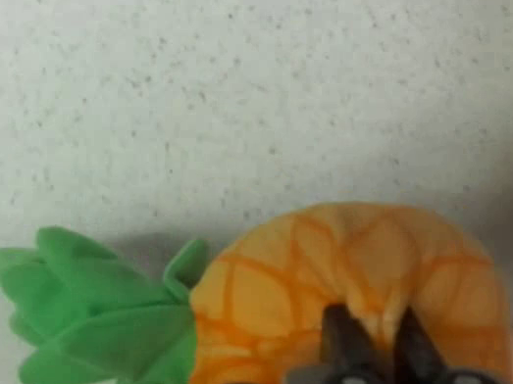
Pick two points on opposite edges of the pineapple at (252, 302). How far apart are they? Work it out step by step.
True size ≈ 13.8 cm
Edge pixels: (11, 320), (501, 285)
Size in the image = √((501 − 11)² + (320 − 285)²) = 491 px
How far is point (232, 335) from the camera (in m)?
0.173
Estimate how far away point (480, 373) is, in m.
0.131
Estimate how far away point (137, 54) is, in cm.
27.5
